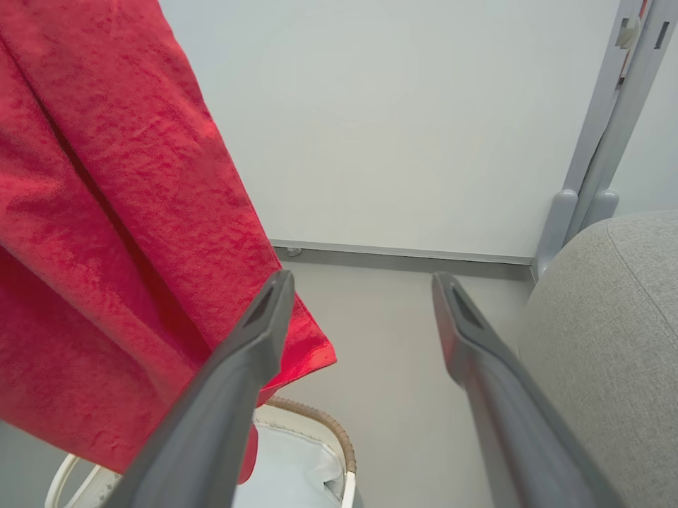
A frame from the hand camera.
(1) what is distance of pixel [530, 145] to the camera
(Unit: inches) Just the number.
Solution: 22.5
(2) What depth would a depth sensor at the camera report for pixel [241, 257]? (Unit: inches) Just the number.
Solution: 7.4
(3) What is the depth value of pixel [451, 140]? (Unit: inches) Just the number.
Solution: 23.4
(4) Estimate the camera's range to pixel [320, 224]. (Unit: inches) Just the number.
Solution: 29.9
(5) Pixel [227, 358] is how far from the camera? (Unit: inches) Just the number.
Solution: 3.0
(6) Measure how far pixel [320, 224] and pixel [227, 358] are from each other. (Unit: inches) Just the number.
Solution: 27.1
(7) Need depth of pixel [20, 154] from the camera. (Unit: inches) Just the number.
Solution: 4.9
